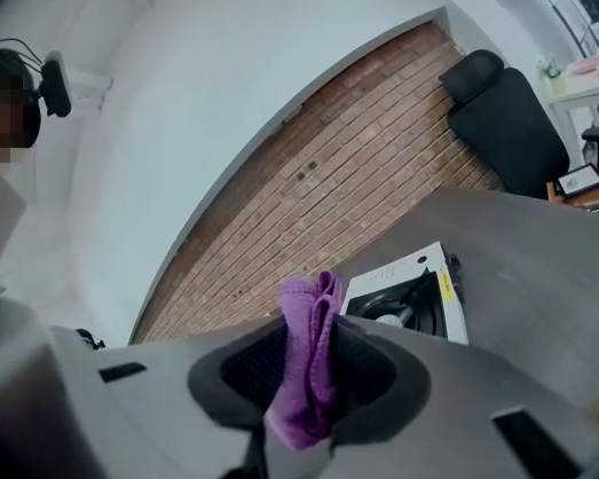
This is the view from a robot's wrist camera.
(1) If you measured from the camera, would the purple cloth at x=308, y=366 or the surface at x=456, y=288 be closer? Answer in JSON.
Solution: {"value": "purple cloth at x=308, y=366"}
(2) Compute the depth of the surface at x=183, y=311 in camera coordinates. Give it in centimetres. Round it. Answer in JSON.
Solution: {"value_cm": 124}
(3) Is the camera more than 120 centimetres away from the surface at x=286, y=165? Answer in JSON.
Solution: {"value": false}
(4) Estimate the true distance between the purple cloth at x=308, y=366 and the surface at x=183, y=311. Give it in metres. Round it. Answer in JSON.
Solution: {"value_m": 1.59}
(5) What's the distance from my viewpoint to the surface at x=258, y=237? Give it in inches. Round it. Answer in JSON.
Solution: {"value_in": 35}
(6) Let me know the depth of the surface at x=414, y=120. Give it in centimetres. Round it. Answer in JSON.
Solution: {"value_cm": 58}
